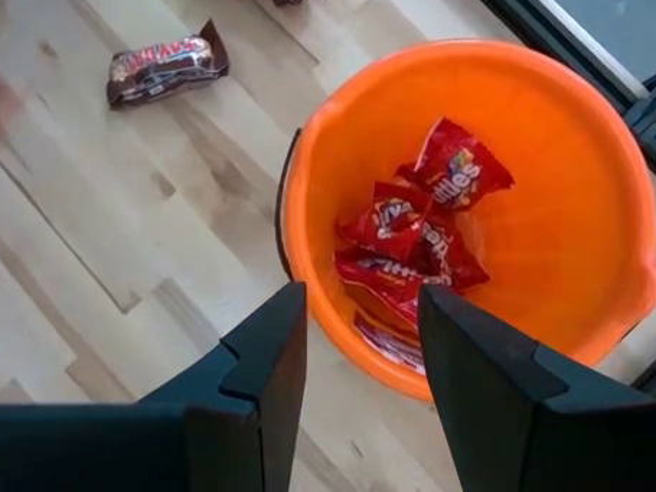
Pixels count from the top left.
Distance from the fingertips to the orange bucket at (594, 175): 17.6cm.
